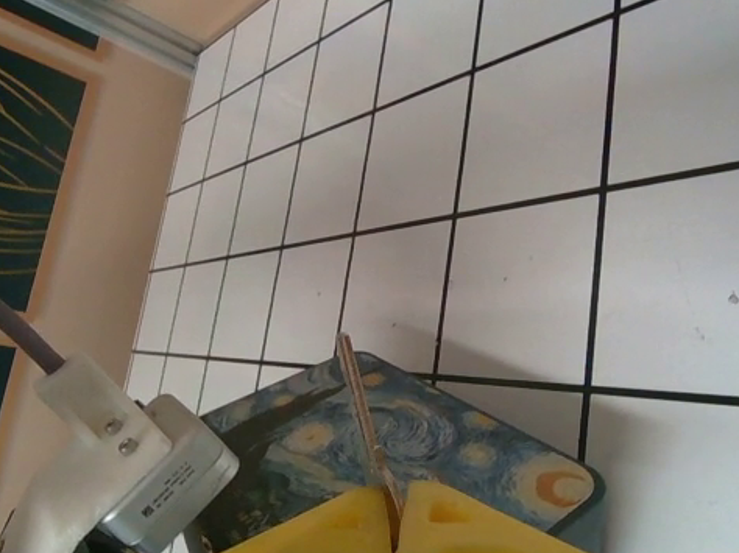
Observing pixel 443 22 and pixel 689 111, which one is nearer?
pixel 689 111

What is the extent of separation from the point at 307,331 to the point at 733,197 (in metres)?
0.306

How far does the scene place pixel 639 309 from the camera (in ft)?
0.911

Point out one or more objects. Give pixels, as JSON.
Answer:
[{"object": "tin", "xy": [488, 450]}, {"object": "key", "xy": [360, 413]}]

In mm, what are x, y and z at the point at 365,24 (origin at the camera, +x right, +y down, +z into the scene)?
(-3, -212, 523)

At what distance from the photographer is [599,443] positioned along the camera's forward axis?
0.904 feet

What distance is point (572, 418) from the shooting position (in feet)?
0.946

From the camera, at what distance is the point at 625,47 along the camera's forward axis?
31.8cm

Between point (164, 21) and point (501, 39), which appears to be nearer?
point (501, 39)

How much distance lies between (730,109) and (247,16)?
0.608 metres

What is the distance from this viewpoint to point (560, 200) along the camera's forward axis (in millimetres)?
326

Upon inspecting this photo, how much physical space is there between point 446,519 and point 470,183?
1.049 feet

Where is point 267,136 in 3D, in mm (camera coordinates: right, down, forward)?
(-100, -137, 610)

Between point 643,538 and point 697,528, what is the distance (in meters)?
0.023

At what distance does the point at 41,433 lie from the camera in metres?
0.734

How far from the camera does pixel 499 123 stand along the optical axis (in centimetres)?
37.4

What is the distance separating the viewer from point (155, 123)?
849 mm

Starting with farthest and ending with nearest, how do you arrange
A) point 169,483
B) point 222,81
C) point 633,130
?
1. point 222,81
2. point 633,130
3. point 169,483
